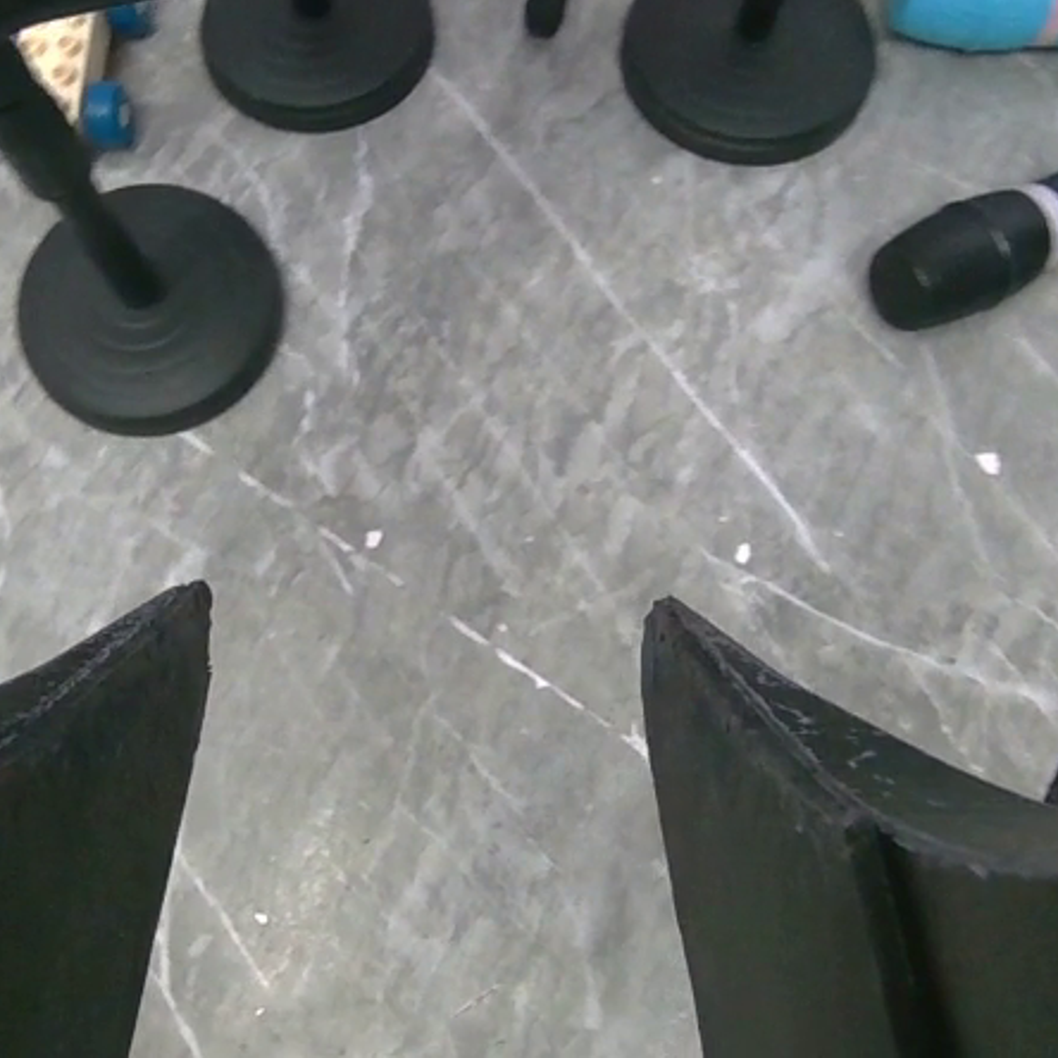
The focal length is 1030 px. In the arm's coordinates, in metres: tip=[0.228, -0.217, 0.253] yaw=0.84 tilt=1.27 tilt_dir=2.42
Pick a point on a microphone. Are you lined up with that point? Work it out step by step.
Microphone: at (992, 241)
Spot straight below the gripper: (474, 790)
Error right in the image ≈ 0.197 m
Error up in the image ≈ 0.197 m
Image right, in the arm's axes = (cos(yaw), sin(yaw)) = (cos(0.84), sin(0.84)) = (0.667, 0.745)
Image up, in the arm's axes = (-sin(yaw), cos(yaw)) = (-0.745, 0.667)
Move = error right · image right + error up · image up = 0.197 · (0.667, 0.745) + 0.197 · (-0.745, 0.667) = (-0.015, 0.278) m
Goal = tip + move = (0.228, -0.217) + (-0.015, 0.278) = (0.213, 0.061) m
Distance to move = √((-0.015)² + 0.278²) = 0.278 m
Lined up (within 0.02 m)? 0.278 ≥ 0.02, so no
